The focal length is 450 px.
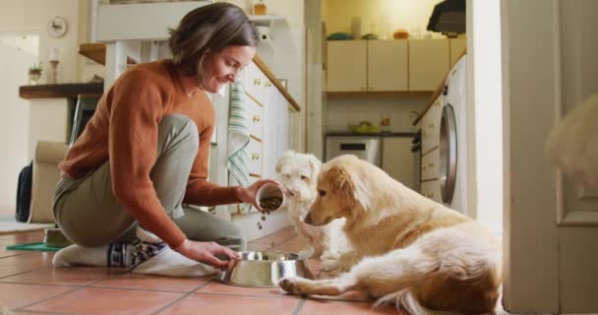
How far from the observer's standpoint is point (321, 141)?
6.65 metres

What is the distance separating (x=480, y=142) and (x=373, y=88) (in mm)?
4754

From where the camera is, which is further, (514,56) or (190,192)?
(190,192)

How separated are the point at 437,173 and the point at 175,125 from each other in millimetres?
3211

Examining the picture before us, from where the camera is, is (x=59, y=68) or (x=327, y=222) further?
(x=59, y=68)

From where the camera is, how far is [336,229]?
2.58 m

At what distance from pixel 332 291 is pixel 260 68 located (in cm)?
234

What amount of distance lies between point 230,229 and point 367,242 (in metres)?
0.70

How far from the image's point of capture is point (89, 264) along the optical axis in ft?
6.37

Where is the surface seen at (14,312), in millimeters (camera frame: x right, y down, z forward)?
(-754, 410, 1198)

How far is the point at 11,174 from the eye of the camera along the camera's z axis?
22.8 feet

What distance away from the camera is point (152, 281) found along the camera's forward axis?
66.3 inches

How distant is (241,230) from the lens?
2234 millimetres

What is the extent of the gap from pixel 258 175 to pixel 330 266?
60.7 inches

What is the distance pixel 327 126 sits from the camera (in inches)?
300

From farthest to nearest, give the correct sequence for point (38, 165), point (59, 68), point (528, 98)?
point (59, 68) → point (38, 165) → point (528, 98)

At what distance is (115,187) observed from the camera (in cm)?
147

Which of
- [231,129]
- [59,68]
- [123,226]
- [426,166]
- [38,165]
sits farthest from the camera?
[59,68]

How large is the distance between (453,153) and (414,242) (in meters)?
2.05

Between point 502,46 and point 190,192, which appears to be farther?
point 190,192

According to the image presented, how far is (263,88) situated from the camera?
3615 millimetres

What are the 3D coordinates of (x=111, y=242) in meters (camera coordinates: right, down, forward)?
(-0.81, 0.37, 1.95)

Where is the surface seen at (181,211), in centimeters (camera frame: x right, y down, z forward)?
(-50, 23, 192)
